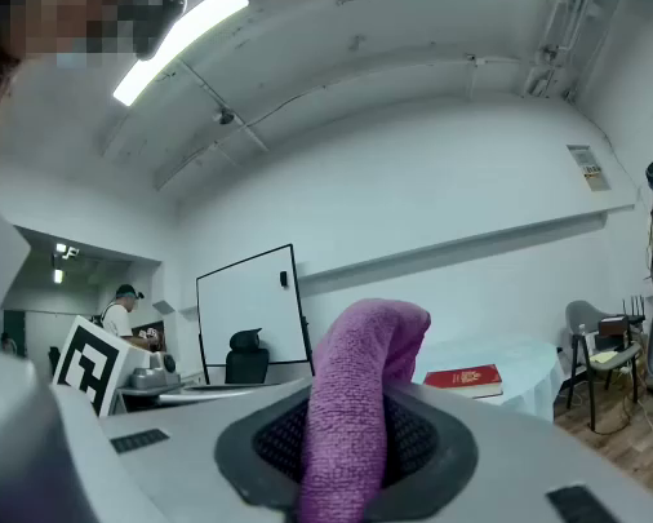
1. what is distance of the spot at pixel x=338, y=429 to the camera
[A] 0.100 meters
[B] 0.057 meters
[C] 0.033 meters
[B]
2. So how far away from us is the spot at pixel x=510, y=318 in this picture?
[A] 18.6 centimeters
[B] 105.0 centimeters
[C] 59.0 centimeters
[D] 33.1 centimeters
[B]
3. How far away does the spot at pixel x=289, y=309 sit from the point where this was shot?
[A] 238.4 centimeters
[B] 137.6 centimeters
[B]
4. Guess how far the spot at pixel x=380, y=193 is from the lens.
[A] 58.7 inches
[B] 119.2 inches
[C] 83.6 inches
[A]
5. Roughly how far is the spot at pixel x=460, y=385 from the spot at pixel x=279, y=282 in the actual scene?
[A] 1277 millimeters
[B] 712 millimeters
[A]
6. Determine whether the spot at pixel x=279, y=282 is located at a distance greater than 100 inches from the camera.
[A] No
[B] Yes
[A]
